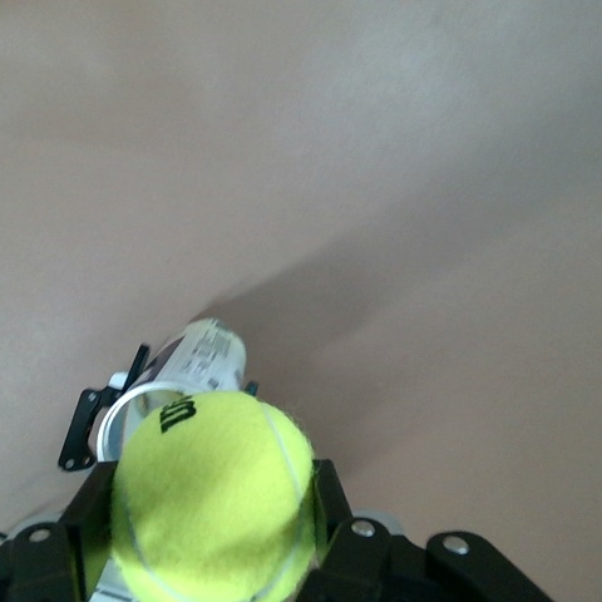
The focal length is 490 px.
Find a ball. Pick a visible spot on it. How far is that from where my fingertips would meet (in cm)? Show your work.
Where the fingertips would meet: at (214, 479), depth ~ 16.4 cm
Ball: at (215, 498), depth ~ 12.7 cm
Forward = object depth - fingertip depth = 12.7 - 16.4 = -3.7 cm
Right of the fingertips ~ 0.3 cm
Down from the fingertips ~ -0.9 cm
Straight-line distance = sqrt(forward**2 + right**2 + down**2) = sqrt((-3.7)**2 + 0.3**2 + (-0.9)**2) = 3.8 cm
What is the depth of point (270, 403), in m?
0.48
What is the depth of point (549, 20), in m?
0.40
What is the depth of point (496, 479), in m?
0.48
